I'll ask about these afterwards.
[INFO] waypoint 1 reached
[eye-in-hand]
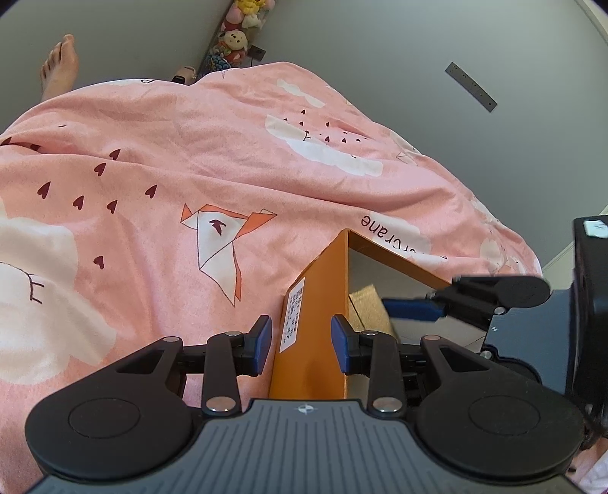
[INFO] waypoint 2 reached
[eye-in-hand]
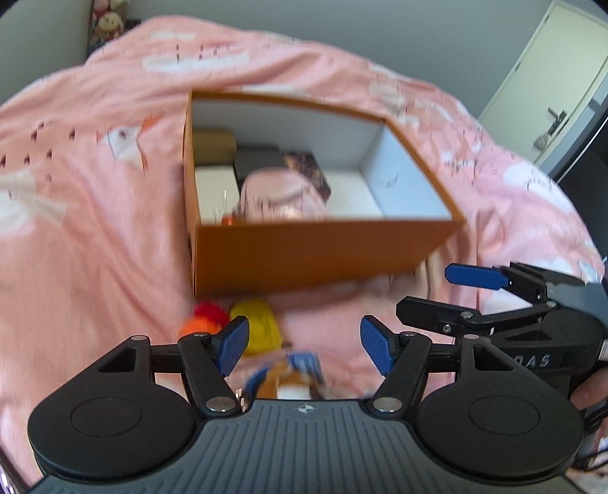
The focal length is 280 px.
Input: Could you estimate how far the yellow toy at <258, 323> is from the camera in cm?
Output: 25.5 centimeters
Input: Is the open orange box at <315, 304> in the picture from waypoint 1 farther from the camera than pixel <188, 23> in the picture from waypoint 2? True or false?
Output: False
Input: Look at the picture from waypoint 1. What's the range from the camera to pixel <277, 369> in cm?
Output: 22.7 centimeters
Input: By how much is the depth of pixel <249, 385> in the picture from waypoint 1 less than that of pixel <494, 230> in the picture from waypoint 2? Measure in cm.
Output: 14.6 centimeters
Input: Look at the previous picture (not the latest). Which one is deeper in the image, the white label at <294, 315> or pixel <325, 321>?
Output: The white label at <294, 315>
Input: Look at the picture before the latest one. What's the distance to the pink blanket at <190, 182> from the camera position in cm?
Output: 28.0 centimeters
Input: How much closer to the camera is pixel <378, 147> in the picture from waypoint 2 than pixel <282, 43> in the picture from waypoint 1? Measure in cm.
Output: 112.3 centimeters
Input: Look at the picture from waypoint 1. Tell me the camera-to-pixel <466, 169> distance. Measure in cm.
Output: 176.4 centimeters
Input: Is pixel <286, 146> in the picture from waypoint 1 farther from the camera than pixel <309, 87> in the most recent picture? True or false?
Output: False
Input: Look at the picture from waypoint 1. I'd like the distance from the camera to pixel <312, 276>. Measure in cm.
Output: 24.5 centimeters
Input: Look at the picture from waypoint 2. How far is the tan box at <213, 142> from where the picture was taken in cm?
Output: 30.9 centimeters
